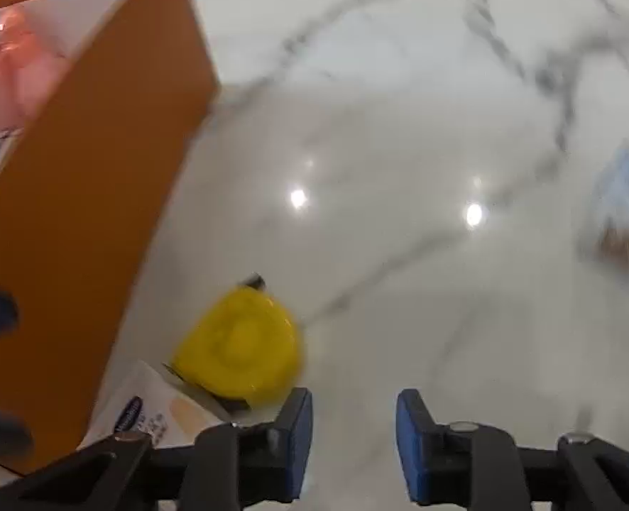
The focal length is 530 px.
Find the marble table and give the pixel. Answer in JSON.
Answer:
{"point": [436, 96]}
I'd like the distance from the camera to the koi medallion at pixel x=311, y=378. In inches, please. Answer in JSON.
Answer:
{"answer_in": null}
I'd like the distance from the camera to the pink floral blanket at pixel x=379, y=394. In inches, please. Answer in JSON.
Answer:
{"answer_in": null}
Which sits further from the lens, the point at x=537, y=348 or the point at x=132, y=318? Answer in JSON.
Answer:
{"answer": "point at x=132, y=318"}
